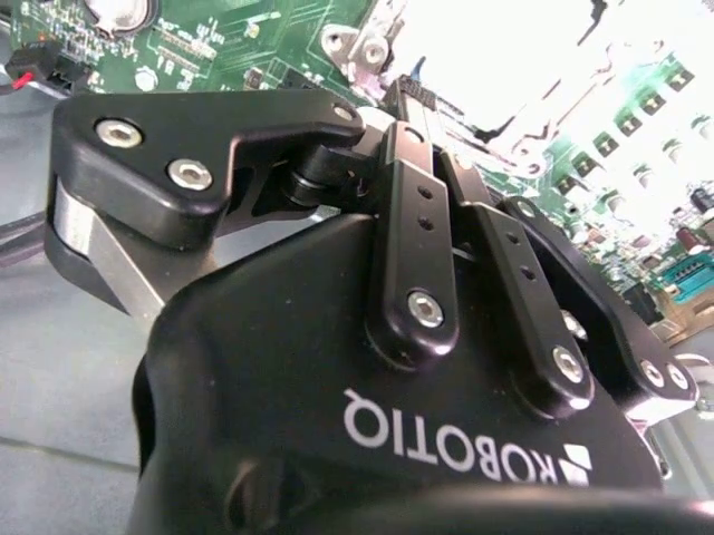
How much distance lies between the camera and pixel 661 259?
0.217 m

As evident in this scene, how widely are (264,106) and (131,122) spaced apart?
29mm

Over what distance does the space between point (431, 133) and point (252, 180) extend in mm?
55

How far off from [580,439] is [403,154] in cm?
6.7

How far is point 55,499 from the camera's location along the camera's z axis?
86 mm

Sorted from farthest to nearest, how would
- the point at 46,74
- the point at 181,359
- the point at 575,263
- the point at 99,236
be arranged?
the point at 46,74 → the point at 575,263 → the point at 99,236 → the point at 181,359

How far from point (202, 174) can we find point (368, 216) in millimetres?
32

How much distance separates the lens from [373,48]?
146 mm

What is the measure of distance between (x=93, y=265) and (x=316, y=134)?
5.1 cm

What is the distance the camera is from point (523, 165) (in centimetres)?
17.9

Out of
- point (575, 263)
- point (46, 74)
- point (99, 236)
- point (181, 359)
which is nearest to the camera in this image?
point (181, 359)

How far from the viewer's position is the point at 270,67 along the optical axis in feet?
0.511

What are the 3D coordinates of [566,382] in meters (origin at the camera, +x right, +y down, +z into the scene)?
(0.031, 0.017, 0.065)

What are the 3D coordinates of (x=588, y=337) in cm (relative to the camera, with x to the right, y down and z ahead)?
(4.9, 1.5, 9.4)

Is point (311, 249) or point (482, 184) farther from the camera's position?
point (482, 184)

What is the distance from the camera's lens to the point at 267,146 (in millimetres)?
90

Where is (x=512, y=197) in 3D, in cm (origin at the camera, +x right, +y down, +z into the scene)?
(4.2, -1.8, 11.8)

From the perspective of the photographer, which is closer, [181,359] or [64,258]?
[181,359]

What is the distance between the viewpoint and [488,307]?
8.1 cm

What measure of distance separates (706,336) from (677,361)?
5.94 inches

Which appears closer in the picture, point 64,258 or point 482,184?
point 64,258

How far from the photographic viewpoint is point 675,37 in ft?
0.483

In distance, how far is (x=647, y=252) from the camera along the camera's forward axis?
21.4cm
